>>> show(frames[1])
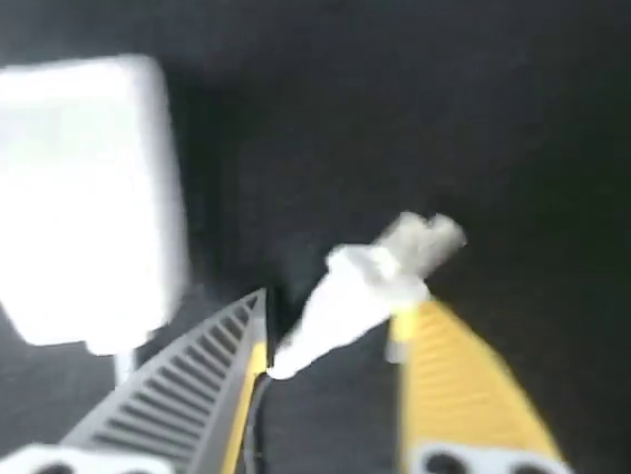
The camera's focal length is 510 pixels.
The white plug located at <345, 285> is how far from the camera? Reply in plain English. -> In camera coordinates, the white plug located at <345, 285> has a depth of 9.6 cm.
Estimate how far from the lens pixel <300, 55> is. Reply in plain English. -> Pixel <300, 55> is at a depth of 7.4 cm.
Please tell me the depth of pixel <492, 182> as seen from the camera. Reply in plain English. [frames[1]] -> From the lens, pixel <492, 182> is about 8.7 cm away.
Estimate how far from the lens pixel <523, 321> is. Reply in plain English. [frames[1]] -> Pixel <523, 321> sits 10.3 cm from the camera.
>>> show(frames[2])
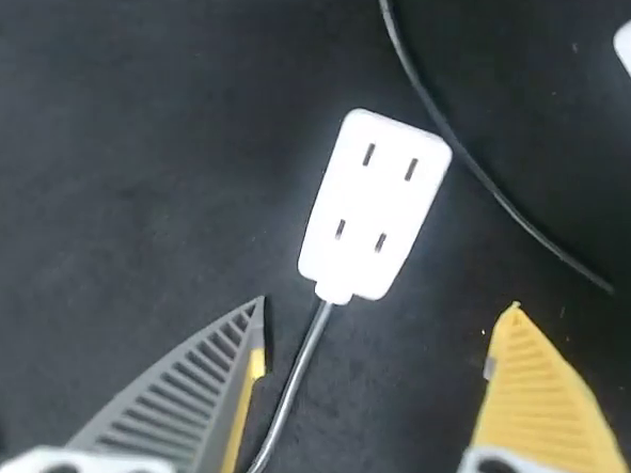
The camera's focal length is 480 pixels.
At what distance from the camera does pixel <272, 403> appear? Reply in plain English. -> Pixel <272, 403> has a depth from the camera of 17.4 cm.
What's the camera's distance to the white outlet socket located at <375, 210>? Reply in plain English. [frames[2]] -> The range from the camera to the white outlet socket located at <375, 210> is 14.8 cm.
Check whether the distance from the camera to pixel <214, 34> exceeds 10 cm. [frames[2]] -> Yes
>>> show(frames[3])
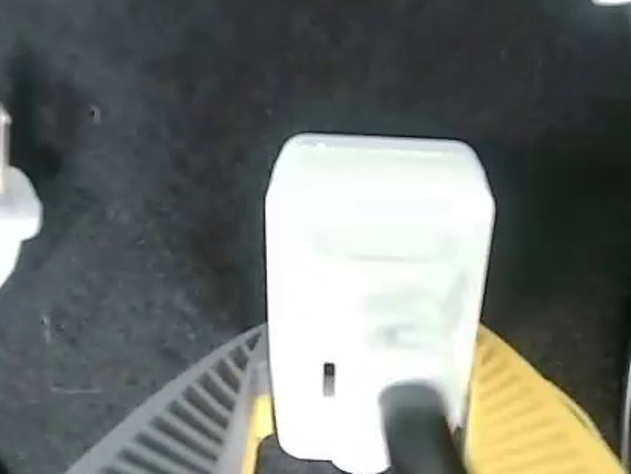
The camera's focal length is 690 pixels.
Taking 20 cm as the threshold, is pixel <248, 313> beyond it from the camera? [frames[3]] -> No
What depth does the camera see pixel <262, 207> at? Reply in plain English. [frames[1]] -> The depth at pixel <262, 207> is 8.7 cm.
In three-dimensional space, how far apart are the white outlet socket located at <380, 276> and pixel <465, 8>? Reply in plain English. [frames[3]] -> The distance from the white outlet socket located at <380, 276> to pixel <465, 8> is 3.8 cm.
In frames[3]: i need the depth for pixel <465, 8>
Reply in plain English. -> From where the picture was taken, pixel <465, 8> is about 9.3 cm away.
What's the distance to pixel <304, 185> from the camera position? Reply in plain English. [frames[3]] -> The estimated depth of pixel <304, 185> from the camera is 8.8 cm.
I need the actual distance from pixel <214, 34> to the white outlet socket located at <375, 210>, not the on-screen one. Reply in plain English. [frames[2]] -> Measured point to point, pixel <214, 34> and the white outlet socket located at <375, 210> are 7.0 cm apart.
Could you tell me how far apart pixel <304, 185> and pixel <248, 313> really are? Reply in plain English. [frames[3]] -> Pixel <248, 313> lies at a distance from pixel <304, 185> of about 3.5 cm.
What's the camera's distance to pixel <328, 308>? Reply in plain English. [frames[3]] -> Pixel <328, 308> is at a depth of 9.4 cm.
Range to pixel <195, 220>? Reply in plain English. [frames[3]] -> The camera's distance to pixel <195, 220> comes out to 10.8 cm.
